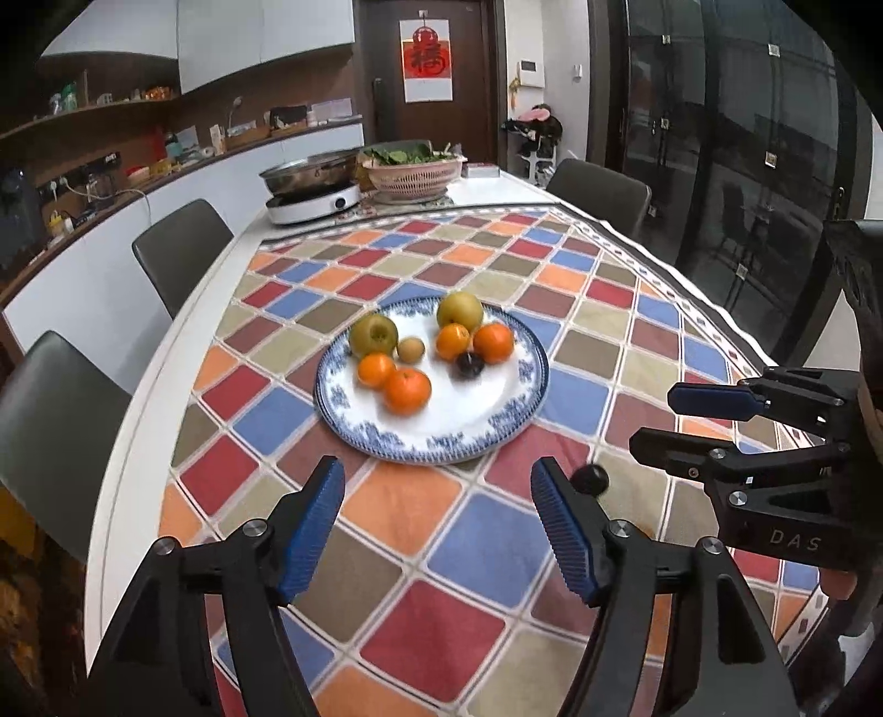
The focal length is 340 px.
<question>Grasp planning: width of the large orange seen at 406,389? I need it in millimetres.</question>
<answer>I'd estimate 39 millimetres.</answer>
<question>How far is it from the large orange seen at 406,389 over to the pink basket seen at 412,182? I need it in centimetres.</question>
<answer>Around 61.8 centimetres, point to point.</answer>
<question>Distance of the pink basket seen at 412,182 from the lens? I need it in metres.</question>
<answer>Looks like 0.691 metres.</answer>
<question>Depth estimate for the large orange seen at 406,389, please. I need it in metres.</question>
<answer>About 0.271 metres.</answer>
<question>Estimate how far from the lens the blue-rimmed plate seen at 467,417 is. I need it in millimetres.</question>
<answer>The depth is 282 millimetres.</answer>
